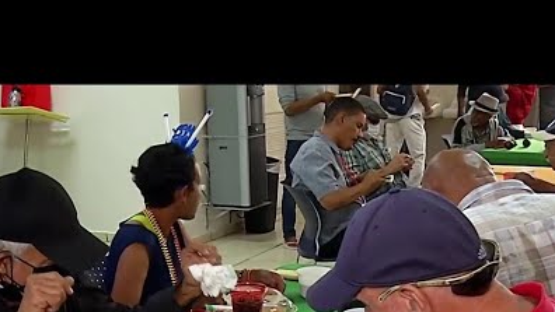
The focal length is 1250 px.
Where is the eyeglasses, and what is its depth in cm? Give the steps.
Position in the image: (456, 277)
Edge pixels: (379, 300), (502, 256)
Apparent size = sqrt((502 - 379)**2 + (300 - 256)**2) = 131 px
True size ~ 20.1 cm
Depth = focal length * true size / apparent size = 1250 * 20.1 / 131 = 191.8 cm
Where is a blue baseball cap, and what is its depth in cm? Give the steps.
Position in the image: (400, 246)
Edge pixels: (307, 290), (470, 221)
Apparent size = sqrt((470 - 307)**2 + (290 - 221)**2) = 177 px
True size ~ 26.4 cm
Depth = focal length * true size / apparent size = 1250 * 26.4 / 177 = 186.4 cm
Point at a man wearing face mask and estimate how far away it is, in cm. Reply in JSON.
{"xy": [17, 308], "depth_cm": 232.1}
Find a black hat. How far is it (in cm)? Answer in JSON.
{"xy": [38, 218], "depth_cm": 227.8}
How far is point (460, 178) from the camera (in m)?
3.02
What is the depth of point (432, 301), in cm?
188.3
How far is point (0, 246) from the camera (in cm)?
229.3
